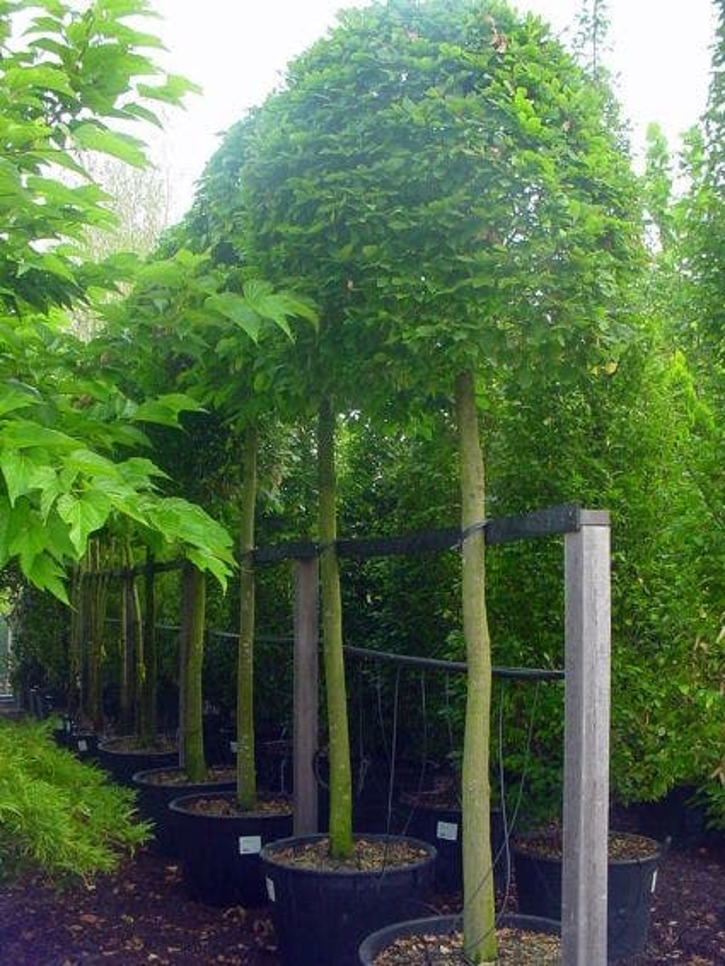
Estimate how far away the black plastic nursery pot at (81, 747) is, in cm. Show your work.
Edges: (65, 744), (98, 744)
True span ≈ 24.4 cm
Span in the image = 98 - 65 = 33 px
Focal length ≈ 1120 px
Depth = focal length × true span / span in the image = 1120 × 24.4 / 33 = 828.1 cm
